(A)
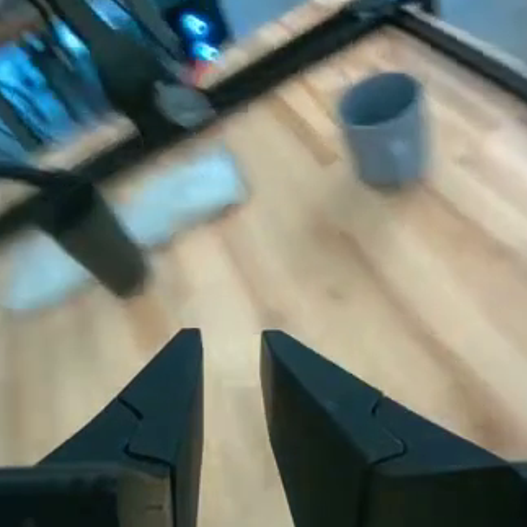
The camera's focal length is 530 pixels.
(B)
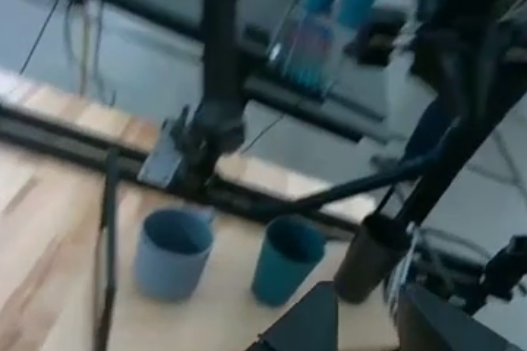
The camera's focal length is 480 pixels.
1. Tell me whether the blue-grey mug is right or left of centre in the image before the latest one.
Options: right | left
right
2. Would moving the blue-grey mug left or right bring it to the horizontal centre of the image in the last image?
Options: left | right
right
